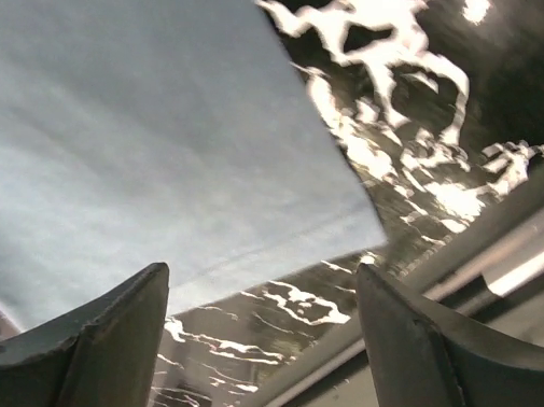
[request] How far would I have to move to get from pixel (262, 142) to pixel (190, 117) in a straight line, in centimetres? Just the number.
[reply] 2.8
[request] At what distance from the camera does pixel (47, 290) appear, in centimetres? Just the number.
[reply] 22.5
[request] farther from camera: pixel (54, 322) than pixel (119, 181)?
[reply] no
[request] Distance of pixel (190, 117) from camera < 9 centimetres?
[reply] no
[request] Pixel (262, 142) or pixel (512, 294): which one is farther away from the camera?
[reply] pixel (512, 294)
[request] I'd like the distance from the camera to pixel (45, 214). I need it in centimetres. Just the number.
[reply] 18.8
